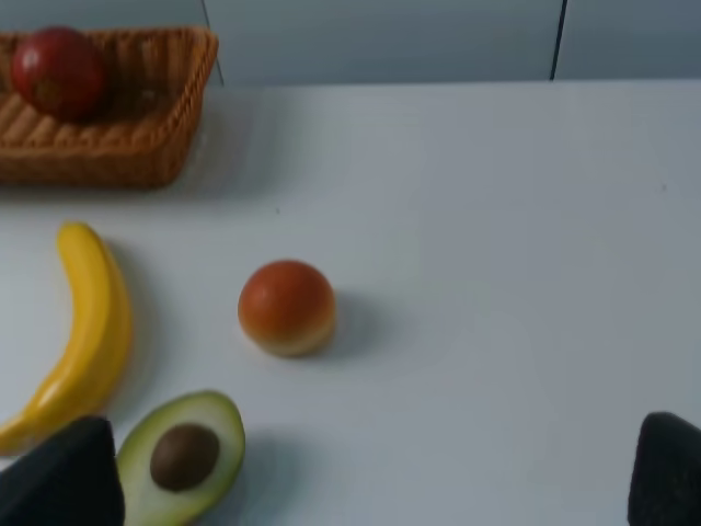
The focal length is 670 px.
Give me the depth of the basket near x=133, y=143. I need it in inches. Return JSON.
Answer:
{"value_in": 21}
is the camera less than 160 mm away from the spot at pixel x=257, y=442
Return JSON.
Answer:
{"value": false}
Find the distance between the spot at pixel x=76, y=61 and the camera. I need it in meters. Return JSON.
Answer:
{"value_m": 0.60}
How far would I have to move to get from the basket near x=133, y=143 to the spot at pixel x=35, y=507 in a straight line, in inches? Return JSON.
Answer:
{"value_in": 18}
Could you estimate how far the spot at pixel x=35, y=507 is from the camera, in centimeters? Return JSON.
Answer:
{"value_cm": 10}
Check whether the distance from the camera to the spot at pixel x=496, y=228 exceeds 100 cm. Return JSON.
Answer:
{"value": false}
